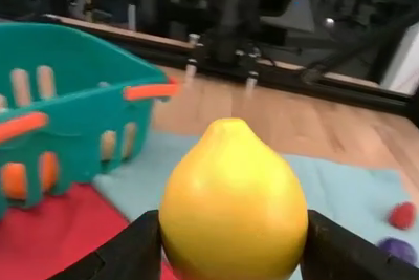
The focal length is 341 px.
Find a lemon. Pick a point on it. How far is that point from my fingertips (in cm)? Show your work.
Where the fingertips would meet: at (232, 228), depth: about 11.0 cm
Lemon: at (235, 217), depth: about 8.4 cm
Forward = object depth - fingertip depth = 8.4 - 11.0 = -2.6 cm
Right of the fingertips: about -0.2 cm
Down from the fingertips: about -0.7 cm
Distance = sqrt(forward^2 + right^2 + down^2) = sqrt((-2.6)^2 + (-0.2)^2 + (-0.7)^2) = 2.7 cm
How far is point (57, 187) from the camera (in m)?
0.27
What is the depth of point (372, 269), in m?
0.07
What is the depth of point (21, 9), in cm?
320.9
